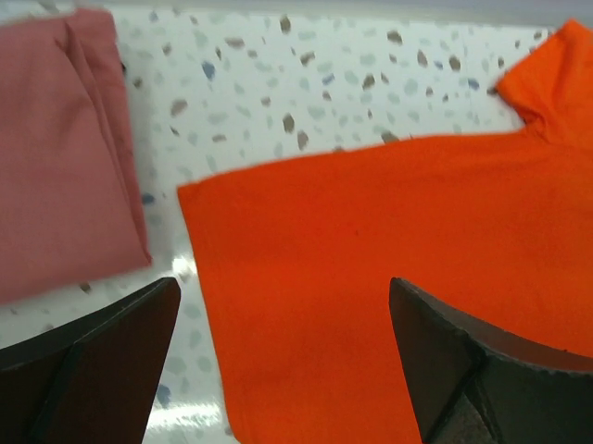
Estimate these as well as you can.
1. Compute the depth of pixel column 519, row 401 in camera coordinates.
~2.4 inches
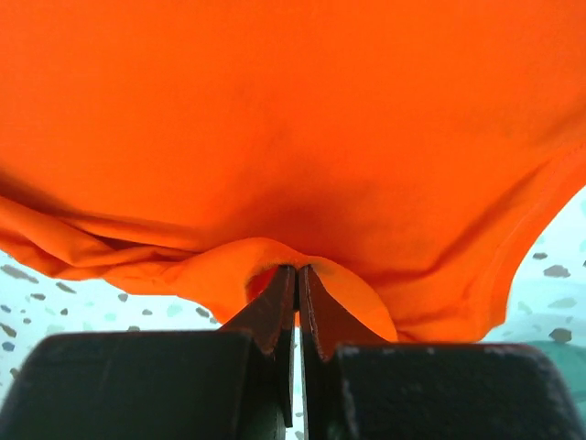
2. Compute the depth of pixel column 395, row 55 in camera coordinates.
~7.9 inches
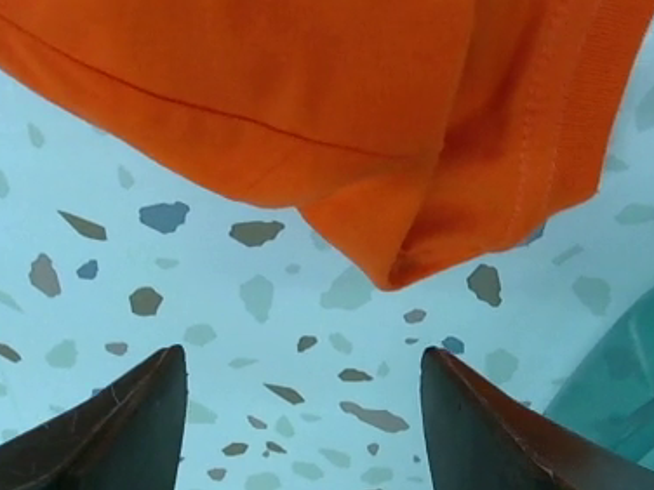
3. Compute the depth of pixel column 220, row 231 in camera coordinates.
~9.3 inches
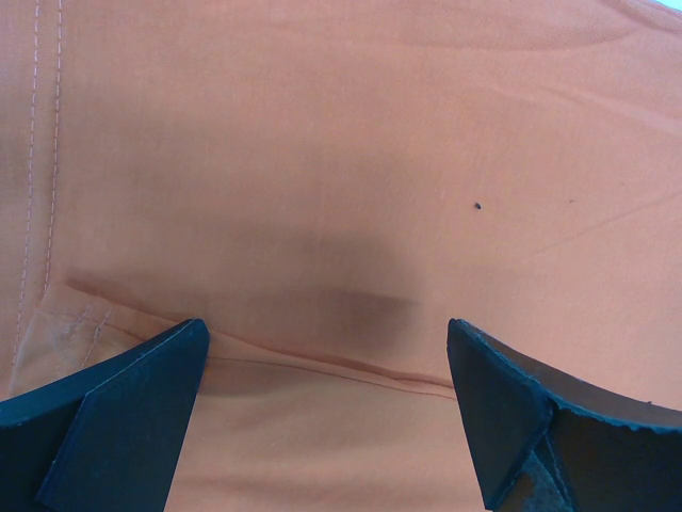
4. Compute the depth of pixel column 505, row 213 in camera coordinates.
~6.7 inches
